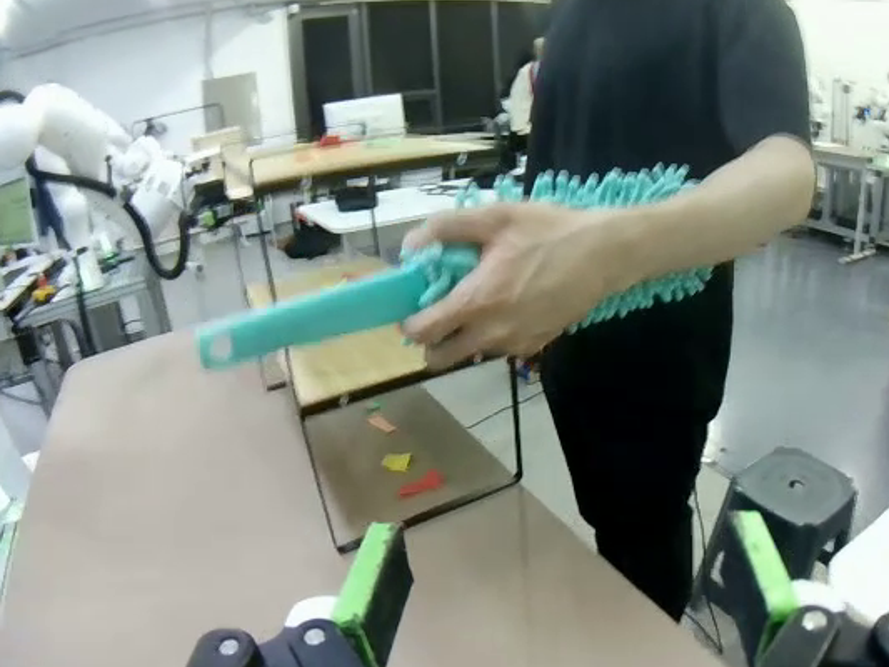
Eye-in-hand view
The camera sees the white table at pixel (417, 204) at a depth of 2.12 metres.
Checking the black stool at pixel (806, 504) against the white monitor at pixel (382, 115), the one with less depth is the black stool.
